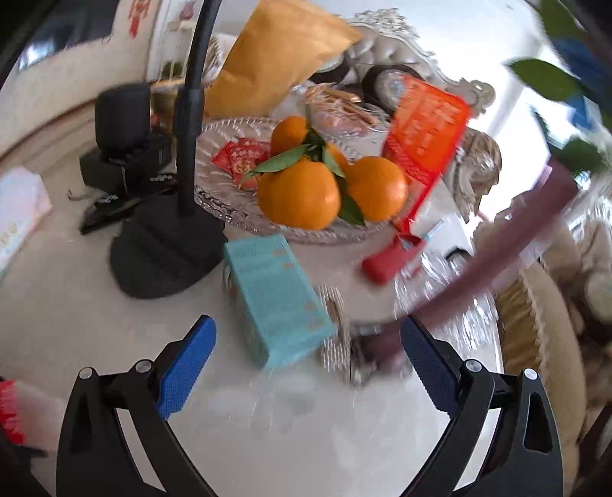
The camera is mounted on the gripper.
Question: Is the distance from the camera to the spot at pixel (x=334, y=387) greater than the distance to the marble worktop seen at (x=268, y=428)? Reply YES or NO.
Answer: YES.

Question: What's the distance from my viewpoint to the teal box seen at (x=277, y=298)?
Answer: Maybe 14.3 cm.

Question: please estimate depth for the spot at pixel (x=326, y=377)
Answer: It's about 16.4 cm away.

